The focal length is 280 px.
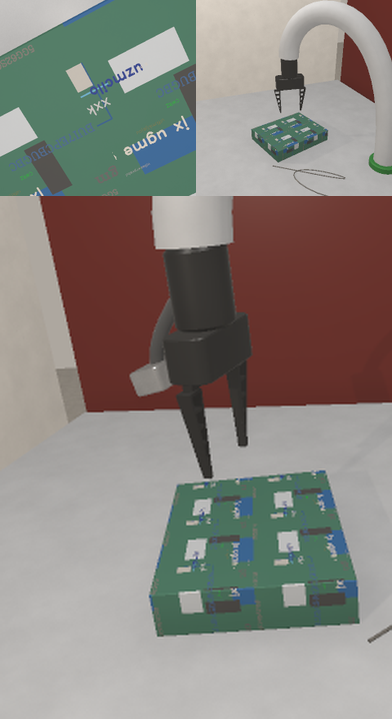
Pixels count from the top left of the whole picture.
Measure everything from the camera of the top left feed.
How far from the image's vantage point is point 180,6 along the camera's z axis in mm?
126

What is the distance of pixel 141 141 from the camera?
0.14m

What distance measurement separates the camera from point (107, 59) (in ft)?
0.44

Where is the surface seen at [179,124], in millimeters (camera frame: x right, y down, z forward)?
(41, 14, 137)

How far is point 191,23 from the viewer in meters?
0.13

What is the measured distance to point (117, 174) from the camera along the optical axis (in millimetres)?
145

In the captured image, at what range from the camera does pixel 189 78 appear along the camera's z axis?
0.433 ft

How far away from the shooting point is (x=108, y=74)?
13.5cm

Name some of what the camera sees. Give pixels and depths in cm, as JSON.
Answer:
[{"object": "box", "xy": [130, 133], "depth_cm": 14.0}]

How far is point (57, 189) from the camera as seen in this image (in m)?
0.15
